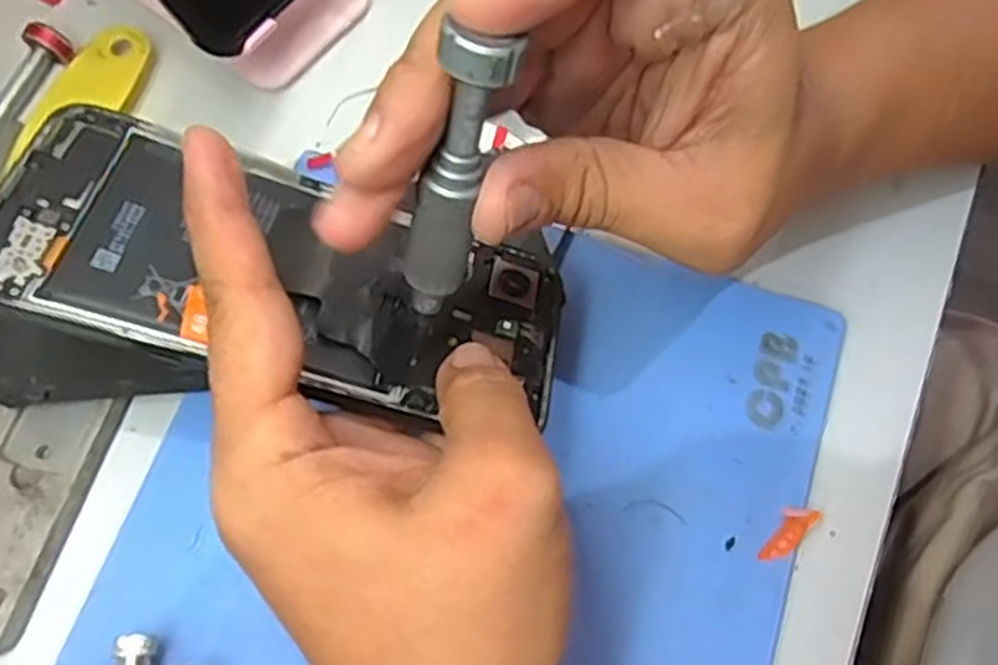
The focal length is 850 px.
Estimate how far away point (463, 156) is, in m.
0.189
